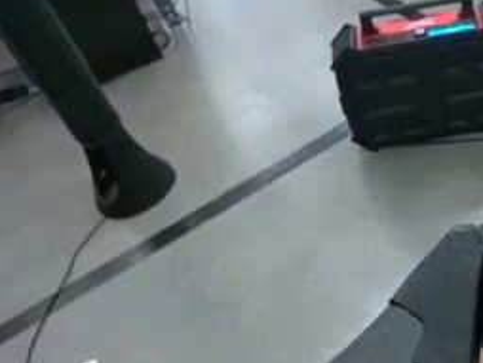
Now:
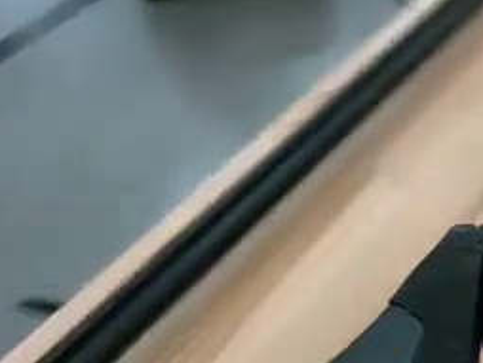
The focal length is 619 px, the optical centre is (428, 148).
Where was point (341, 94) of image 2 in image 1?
out of view
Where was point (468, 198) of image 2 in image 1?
out of view
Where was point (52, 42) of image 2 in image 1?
[291, 180]
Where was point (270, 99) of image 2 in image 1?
hidden
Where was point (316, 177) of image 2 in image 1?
out of view
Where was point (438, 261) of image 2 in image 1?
on the gripper
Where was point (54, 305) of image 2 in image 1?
out of view
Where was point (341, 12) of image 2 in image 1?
out of view
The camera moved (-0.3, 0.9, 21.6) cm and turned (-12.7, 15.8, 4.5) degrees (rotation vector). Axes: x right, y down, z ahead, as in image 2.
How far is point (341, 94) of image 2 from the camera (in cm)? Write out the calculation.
Match in image 1: out of view, so can't triangulate
Depth by eye ≈ 39.7 cm
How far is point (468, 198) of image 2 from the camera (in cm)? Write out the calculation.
Match in image 1: out of view, so can't triangulate
Depth by eye ≈ 37.0 cm
